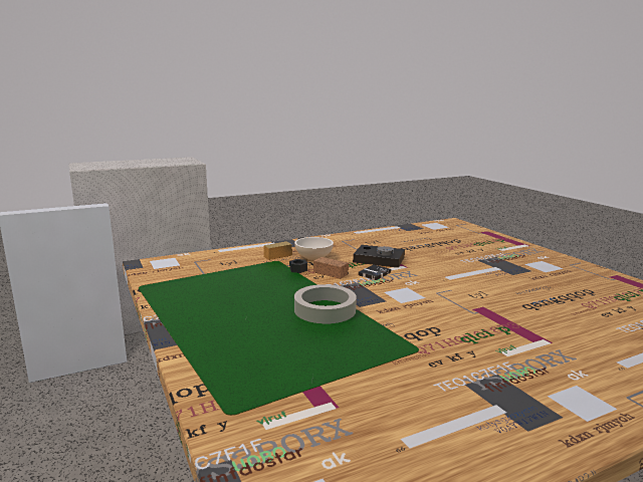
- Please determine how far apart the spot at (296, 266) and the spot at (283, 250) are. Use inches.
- 4.0 inches
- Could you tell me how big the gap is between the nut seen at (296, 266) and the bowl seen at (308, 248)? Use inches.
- 1.1 inches
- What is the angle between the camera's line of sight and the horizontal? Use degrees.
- 17°
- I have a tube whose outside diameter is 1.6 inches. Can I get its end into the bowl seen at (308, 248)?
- yes
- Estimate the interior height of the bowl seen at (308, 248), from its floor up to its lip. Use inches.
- 1.0 inches
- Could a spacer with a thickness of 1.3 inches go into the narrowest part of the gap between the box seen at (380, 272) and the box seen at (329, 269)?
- no
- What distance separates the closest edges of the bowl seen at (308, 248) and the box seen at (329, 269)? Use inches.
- 1.0 inches
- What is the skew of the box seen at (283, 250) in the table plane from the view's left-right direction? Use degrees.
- 33°
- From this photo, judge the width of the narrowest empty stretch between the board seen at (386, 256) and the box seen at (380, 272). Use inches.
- 0.8 inches
